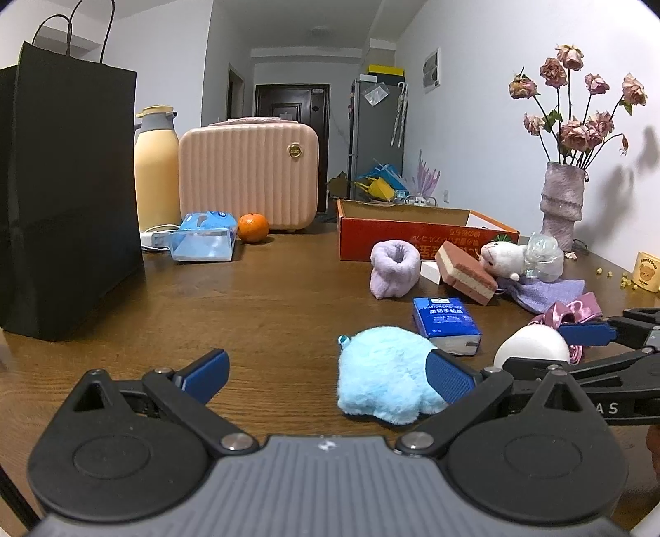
estimated depth of the tissue pack at x=203, y=242: 45.8 cm
nearer item, the pink case at x=247, y=173 vs the black paper bag at x=69, y=198: The black paper bag
the yellow flask at x=155, y=173 range from camera: 58.5 cm
range to the orange at x=252, y=227: 56.7 cm
pixel x=494, y=318 depth from viewpoint: 33.0 cm
